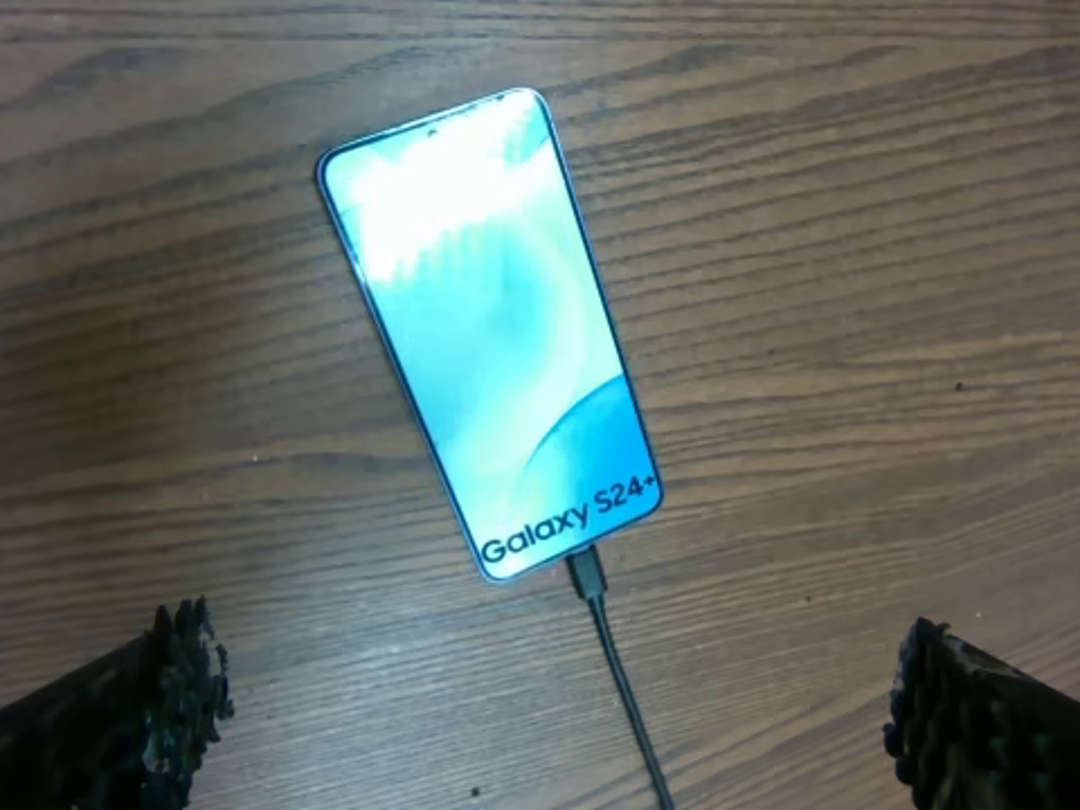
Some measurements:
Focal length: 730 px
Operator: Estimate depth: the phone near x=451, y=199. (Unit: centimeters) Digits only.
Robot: 23.0
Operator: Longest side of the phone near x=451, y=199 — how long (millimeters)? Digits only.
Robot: 156
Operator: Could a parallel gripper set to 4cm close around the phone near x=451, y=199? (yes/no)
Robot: No
